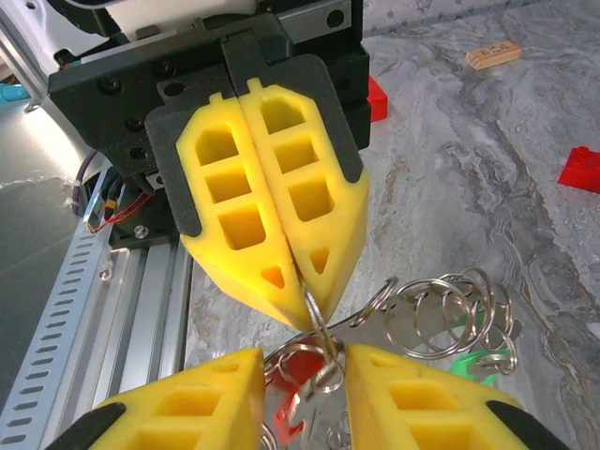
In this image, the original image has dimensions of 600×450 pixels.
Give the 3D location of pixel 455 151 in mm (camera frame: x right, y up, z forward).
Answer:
(160, 77, 380)

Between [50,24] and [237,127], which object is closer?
[237,127]

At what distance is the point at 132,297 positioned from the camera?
0.320 meters

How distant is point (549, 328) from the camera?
249mm

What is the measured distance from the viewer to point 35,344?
30.2 centimetres

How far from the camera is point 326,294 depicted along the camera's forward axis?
0.091 meters

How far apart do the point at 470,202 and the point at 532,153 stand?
0.097 meters

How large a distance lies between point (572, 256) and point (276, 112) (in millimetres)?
288

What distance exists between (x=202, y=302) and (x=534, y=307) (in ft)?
0.831

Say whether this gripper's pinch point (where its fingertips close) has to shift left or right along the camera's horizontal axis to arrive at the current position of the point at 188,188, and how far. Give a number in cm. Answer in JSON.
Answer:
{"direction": "left", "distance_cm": 3.0}

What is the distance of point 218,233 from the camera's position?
92mm

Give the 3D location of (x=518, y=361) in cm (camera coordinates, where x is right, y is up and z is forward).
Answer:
(14.3, -8.9, 23.8)

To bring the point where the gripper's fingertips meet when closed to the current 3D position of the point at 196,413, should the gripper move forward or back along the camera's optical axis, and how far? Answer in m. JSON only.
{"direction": "back", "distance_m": 0.020}

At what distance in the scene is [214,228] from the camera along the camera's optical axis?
9.2 centimetres

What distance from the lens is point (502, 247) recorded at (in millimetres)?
296

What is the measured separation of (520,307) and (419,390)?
23.5cm

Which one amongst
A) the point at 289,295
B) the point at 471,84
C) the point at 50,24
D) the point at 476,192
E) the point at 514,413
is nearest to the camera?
the point at 514,413

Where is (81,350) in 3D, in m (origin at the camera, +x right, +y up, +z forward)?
(-0.177, -0.100, 0.292)

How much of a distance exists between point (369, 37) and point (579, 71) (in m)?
0.329

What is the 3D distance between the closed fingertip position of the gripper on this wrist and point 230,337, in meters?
0.202

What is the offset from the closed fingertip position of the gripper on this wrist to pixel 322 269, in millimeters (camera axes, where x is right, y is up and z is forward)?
(4, 24, 0)

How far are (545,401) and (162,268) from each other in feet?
1.009

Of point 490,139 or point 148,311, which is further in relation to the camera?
point 490,139

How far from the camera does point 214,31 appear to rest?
110 mm

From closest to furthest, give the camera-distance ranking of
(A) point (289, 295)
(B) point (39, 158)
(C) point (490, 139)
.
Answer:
(A) point (289, 295) < (C) point (490, 139) < (B) point (39, 158)

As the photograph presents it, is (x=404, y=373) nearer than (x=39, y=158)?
Yes

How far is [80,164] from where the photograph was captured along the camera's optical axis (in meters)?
0.468
